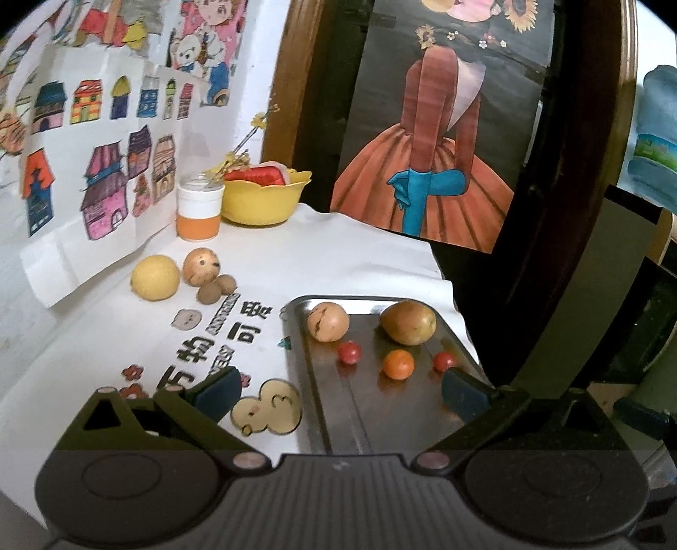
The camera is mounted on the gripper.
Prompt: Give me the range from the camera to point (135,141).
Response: The distance from the camera to point (135,141) comes out to 300 millimeters.

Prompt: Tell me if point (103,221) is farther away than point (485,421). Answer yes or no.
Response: yes

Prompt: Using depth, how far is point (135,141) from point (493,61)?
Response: Between point (135,141) and point (493,61), the distance is 1004 millimeters.

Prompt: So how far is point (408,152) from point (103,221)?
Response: The distance from point (408,152) to point (103,221) is 845 millimeters.

